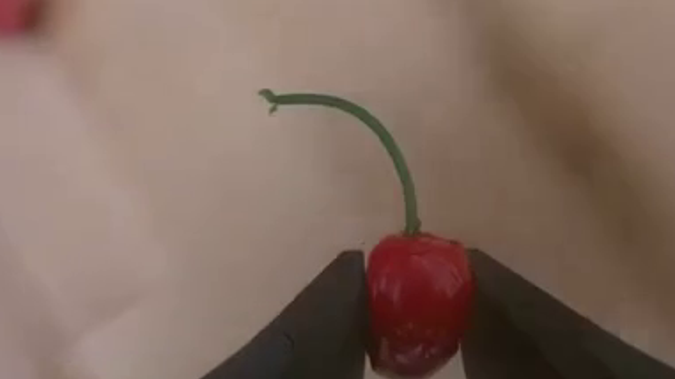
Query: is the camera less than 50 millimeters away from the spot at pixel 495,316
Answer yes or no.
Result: no
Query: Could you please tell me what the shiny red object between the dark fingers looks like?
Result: It looks like a red cherry, or a similar small round fruit, with a stem.
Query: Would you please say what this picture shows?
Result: A gripper with two dark fingers is holding a shiny red, cherry-like fruit with a curved green stem in front of a blurry pale background.
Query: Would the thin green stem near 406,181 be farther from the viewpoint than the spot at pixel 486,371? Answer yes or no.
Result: yes
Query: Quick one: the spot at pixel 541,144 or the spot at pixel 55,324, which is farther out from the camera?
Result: the spot at pixel 55,324
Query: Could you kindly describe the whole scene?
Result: Two dark gripper fingers reach in from the bottom of the view and hold a glossy red, cherry-like fruit, whose thin green stem curves up and to the left. The background is out of focus and mostly beige and pinkish, with a darker brownish band on the right. Part of a blurry red object is visible in the top left corner.
